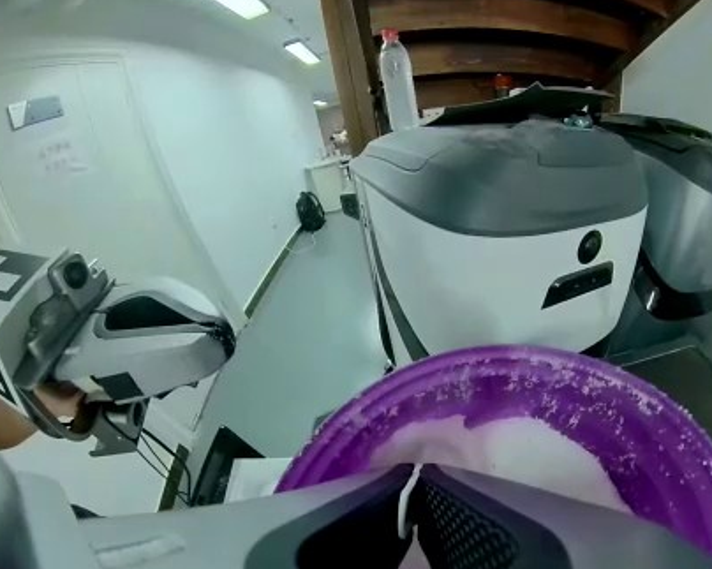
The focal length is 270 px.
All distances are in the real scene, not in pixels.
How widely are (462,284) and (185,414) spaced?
82.87 inches

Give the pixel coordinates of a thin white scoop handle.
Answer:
[404, 499]

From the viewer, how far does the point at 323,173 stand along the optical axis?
4074mm

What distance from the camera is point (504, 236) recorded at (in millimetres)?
292

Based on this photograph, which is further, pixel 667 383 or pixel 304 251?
pixel 304 251

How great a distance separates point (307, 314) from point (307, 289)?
0.390 m

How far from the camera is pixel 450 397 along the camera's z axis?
0.110 metres

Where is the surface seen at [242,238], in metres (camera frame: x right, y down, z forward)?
(-1.105, -0.457, 2.640)

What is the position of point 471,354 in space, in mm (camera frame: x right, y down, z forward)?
(48, 29, 102)

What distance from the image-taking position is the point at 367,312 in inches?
76.20

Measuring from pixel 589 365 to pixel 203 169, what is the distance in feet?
8.752

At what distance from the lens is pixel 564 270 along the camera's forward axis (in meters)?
0.305

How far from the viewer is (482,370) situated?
4.05 inches

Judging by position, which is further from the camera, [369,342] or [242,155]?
[242,155]

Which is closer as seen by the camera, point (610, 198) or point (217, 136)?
point (610, 198)

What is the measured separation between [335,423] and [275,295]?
105.71 inches

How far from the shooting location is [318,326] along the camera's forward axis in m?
2.003

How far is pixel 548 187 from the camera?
26.4 centimetres
